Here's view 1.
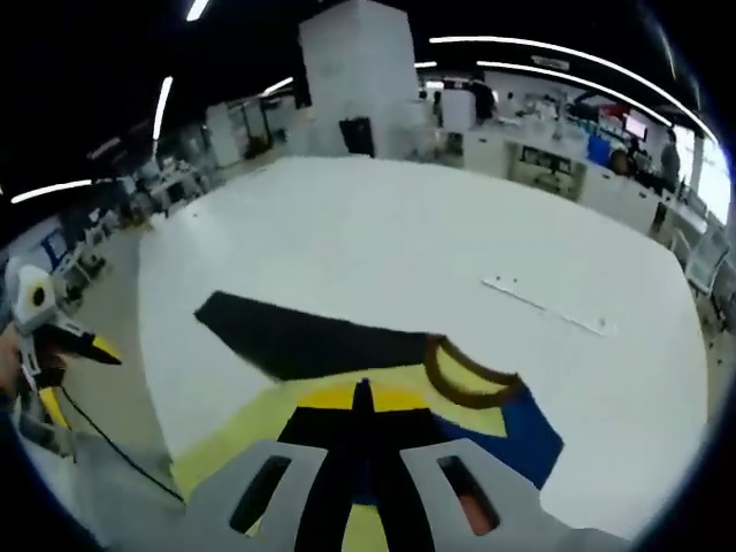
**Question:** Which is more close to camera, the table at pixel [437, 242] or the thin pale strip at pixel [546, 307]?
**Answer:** thin pale strip

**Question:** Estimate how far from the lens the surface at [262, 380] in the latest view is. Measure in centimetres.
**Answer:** 30.9

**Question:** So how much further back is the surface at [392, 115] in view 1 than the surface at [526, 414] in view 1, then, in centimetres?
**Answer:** 218.4

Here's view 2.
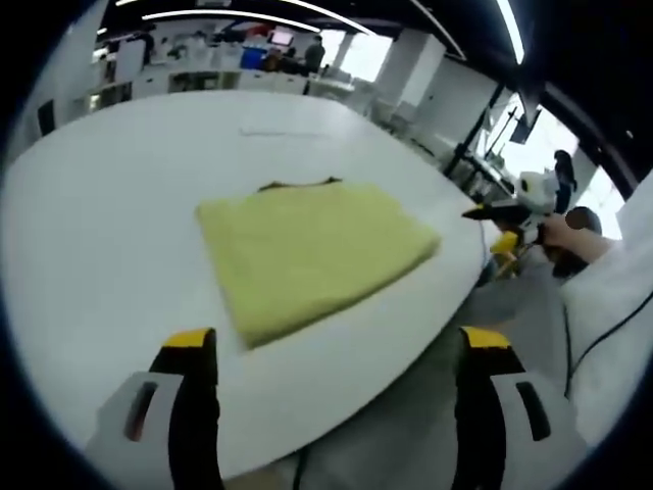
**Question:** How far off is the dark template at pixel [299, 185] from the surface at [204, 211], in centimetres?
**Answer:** 17.1

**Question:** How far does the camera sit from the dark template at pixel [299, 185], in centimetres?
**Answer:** 36.8

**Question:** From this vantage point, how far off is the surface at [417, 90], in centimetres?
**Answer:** 339.2

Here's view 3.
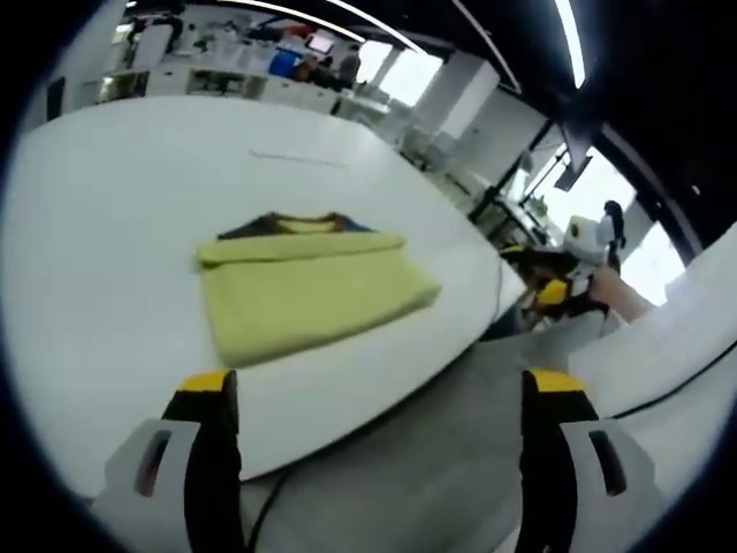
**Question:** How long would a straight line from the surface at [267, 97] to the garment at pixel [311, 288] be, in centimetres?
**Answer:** 233.8

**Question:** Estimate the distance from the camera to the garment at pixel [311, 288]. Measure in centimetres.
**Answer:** 31.4

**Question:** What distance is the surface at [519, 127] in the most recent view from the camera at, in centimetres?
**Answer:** 365.6

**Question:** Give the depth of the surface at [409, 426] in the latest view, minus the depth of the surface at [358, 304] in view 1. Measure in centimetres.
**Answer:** -15.3

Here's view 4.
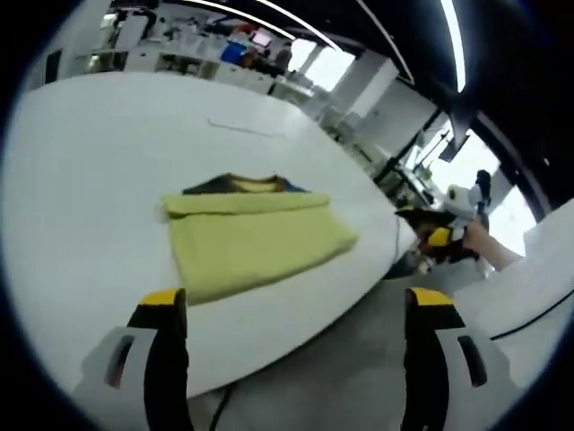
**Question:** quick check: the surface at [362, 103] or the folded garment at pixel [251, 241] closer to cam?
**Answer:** folded garment at pixel [251, 241]

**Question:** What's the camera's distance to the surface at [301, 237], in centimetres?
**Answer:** 35.7

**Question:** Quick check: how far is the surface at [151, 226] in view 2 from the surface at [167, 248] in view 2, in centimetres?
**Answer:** 5.2

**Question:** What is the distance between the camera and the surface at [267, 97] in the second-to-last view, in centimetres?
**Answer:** 168.7

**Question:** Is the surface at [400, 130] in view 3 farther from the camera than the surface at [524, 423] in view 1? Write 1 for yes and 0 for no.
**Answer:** 1

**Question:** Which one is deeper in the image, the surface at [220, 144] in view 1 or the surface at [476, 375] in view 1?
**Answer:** surface at [220, 144] in view 1

